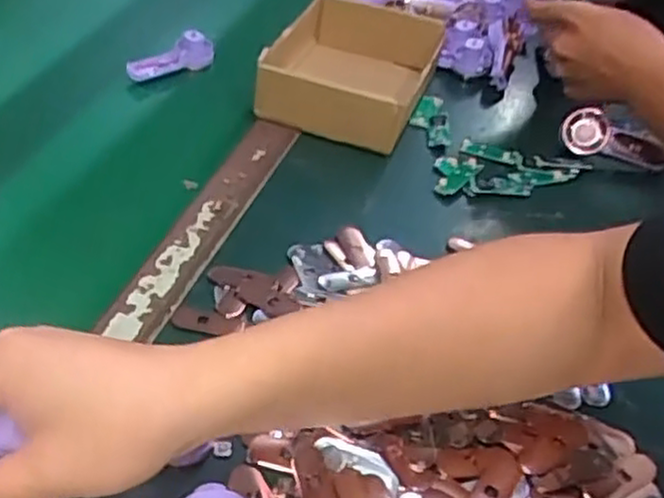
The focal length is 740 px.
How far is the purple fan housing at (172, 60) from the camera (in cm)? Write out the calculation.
Endpoints: (126, 66), (214, 45)
Actual size: about 8.9 cm
Size in pixels = sqrt((214 - 126)^2 + (66 - 45)^2) = 90 px
Depth = focal length * actual size / size in pixels = 740 * 8.9 / 90 = 73.2 cm
